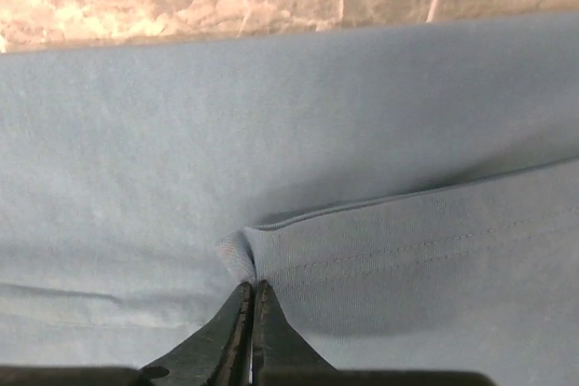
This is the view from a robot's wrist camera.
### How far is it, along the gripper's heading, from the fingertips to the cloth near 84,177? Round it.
The cloth near 84,177: 4 cm.

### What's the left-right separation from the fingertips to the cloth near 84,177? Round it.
About 6 cm left, I think.

